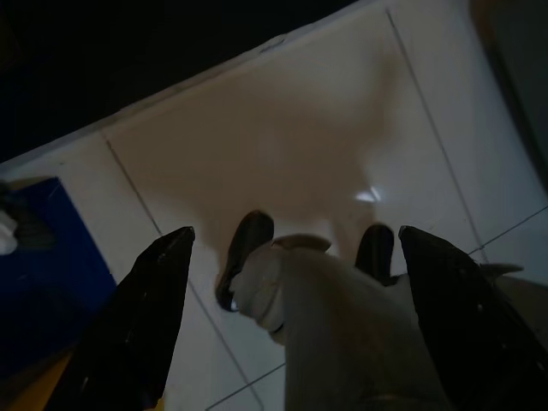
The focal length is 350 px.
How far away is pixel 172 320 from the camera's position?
3.55 inches

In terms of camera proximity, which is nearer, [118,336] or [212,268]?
[118,336]

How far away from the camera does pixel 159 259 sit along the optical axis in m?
0.09

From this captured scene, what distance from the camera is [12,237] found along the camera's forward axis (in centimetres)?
50.3

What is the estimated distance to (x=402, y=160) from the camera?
2.249 feet

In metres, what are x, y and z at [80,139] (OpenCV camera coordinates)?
(-0.332, -0.108, 0.583)

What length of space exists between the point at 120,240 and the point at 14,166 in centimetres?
20.3

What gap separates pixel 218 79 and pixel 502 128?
1.957 feet

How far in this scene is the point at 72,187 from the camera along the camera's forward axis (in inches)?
22.98

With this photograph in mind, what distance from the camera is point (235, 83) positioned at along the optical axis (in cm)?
62.2

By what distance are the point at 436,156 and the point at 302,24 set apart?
1.205 ft

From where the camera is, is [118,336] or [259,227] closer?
[118,336]

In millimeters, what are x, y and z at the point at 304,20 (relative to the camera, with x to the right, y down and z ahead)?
(48, -328, 618)

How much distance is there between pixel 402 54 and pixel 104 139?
57.7 centimetres

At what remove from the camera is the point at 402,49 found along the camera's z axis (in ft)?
2.22

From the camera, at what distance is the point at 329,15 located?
2.059 feet

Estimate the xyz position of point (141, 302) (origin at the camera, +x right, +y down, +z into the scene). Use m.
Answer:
(-0.030, 0.022, 0.076)

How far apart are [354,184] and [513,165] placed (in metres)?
0.38

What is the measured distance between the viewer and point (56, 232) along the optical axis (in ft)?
1.89

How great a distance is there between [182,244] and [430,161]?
2.284ft

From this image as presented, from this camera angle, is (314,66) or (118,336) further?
(314,66)
